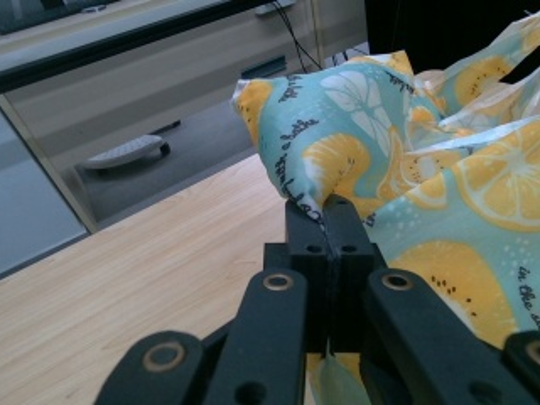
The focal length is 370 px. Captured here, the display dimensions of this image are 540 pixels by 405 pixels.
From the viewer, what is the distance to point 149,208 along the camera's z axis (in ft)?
1.595

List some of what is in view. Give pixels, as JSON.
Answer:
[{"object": "bag", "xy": [461, 169]}]

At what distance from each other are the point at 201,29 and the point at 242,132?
65.1 cm

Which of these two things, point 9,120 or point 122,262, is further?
point 9,120

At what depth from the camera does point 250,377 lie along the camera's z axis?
5.0cm

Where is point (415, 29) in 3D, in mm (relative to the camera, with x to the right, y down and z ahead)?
(549, -650, 1354)

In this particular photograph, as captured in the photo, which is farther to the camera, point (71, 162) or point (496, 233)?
point (71, 162)

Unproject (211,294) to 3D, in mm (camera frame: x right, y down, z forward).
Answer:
(-55, 87, 348)

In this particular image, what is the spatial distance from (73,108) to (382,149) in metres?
1.301

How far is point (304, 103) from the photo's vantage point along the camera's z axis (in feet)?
0.445

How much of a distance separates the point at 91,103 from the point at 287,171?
4.286 ft

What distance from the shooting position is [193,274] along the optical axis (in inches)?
14.73

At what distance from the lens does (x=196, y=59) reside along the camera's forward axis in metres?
1.342

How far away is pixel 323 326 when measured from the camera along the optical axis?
3.33 inches

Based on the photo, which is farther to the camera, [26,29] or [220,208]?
[26,29]

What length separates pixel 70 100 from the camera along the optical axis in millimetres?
1195

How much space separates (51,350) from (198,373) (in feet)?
1.170

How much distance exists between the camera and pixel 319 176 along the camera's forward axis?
4.34 inches
